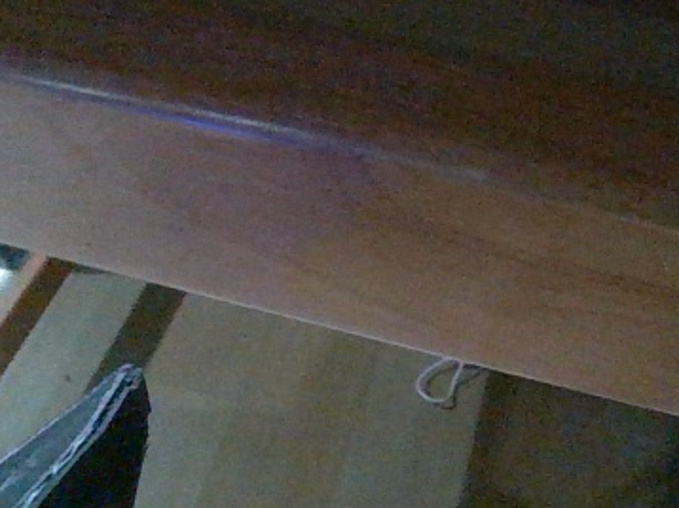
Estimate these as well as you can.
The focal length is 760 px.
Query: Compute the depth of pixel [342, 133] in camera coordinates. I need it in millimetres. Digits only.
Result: 89
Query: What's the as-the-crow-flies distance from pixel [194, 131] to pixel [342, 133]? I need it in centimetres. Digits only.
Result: 1.9
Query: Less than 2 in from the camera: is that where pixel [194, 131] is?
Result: No
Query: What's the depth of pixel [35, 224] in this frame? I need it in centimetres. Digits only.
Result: 12.4
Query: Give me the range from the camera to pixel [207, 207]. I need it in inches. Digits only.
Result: 4.2
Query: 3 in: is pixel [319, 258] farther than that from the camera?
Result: Yes
